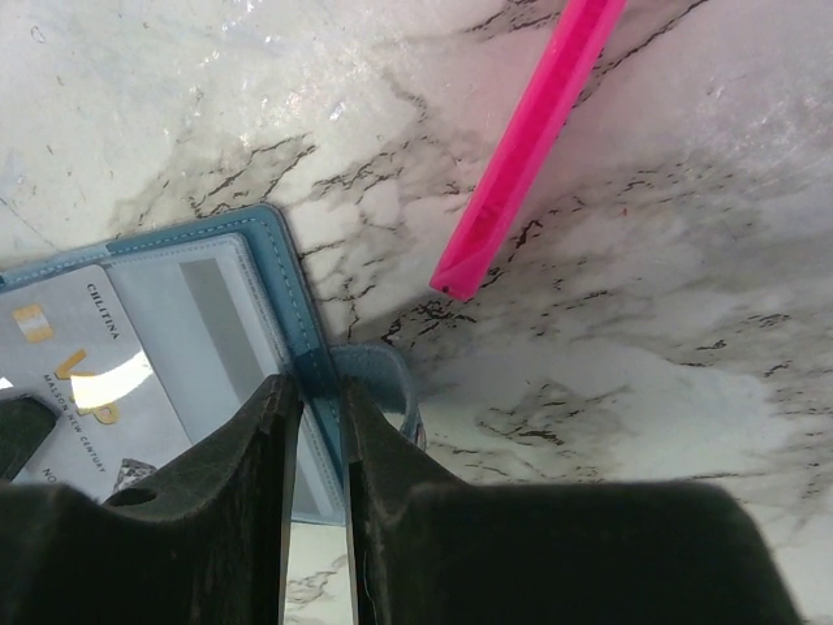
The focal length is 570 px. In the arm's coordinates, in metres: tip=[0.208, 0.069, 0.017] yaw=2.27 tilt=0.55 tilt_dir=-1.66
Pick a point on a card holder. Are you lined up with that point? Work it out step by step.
Card holder: at (220, 259)
Spot straight below the gripper: (318, 385)
Error right in the picture ≈ -0.025 m
Error up in the picture ≈ 0.033 m
Picture right, in the arm's axes = (cos(yaw), sin(yaw)) = (cos(2.27), sin(2.27)) = (-0.644, 0.765)
Picture up, in the arm's axes = (-sin(yaw), cos(yaw)) = (-0.765, -0.644)
Move = error right × picture right + error up × picture up = -0.025 × (-0.644, 0.765) + 0.033 × (-0.765, -0.644) = (-0.009, -0.040) m
New position = tip + move = (0.208, 0.069) + (-0.009, -0.040) = (0.199, 0.029) m
Distance to move = √((-0.009)² + (-0.040)²) = 0.041 m
Lined up (within 0.02 m)? 0.041 ≥ 0.02, so no
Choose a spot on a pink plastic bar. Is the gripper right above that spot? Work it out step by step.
Pink plastic bar: at (457, 263)
Spot straight below the gripper: (318, 385)
Error right in the picture ≈ 0.038 m
Error up in the picture ≈ 0.048 m
Picture right, in the arm's axes = (cos(yaw), sin(yaw)) = (cos(2.27), sin(2.27)) = (-0.644, 0.765)
Picture up, in the arm's axes = (-sin(yaw), cos(yaw)) = (-0.765, -0.644)
Move = error right × picture right + error up × picture up = 0.038 × (-0.644, 0.765) + 0.048 × (-0.765, -0.644) = (-0.061, -0.002) m
New position = tip + move = (0.208, 0.069) + (-0.061, -0.002) = (0.147, 0.067) m
Distance to move = √((-0.061)² + (-0.002)²) = 0.061 m
Lined up (within 0.02 m)? 0.061 ≥ 0.02, so no
